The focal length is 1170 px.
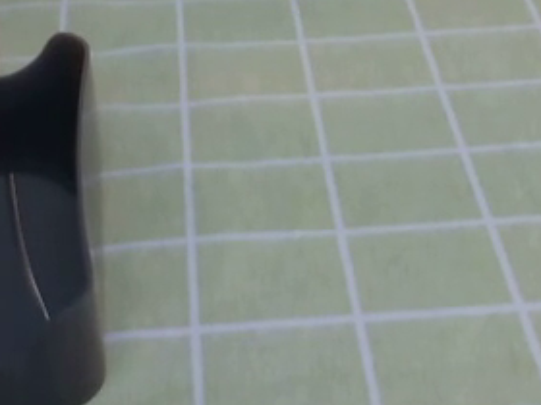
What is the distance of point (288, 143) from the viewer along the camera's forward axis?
0.426 m

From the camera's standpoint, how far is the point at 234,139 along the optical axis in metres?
0.427

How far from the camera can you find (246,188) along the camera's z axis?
1.334 ft

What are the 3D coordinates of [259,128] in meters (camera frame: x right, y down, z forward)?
(-0.004, -0.028, 0.433)

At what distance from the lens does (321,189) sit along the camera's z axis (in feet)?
1.333

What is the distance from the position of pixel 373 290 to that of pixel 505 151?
8.9 cm

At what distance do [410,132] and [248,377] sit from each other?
0.437ft

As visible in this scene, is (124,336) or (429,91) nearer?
(124,336)

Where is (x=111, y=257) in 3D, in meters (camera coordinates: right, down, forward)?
(-0.052, 0.018, 0.379)

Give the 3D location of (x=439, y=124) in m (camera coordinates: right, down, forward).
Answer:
(0.063, -0.029, 0.436)

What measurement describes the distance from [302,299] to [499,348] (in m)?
0.062

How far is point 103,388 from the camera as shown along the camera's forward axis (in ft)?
1.103

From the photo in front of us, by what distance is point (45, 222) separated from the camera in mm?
390

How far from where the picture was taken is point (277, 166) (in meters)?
0.416

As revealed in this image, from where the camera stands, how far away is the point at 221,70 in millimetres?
461

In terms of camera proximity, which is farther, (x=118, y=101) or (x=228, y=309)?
(x=118, y=101)

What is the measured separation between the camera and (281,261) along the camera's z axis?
0.378 m

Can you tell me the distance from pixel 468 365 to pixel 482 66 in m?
0.159

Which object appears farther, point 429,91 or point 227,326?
point 429,91
